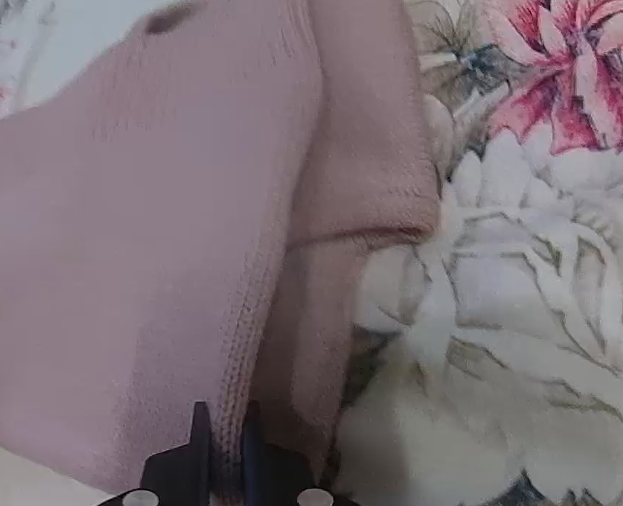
straight-line distance the point at (424, 244) to the sweater near (116, 211):
14.5 cm
range to the sweater near (116, 211):
20.3 cm
proximity winner the point at (419, 99) vs the point at (443, 358):
the point at (443, 358)
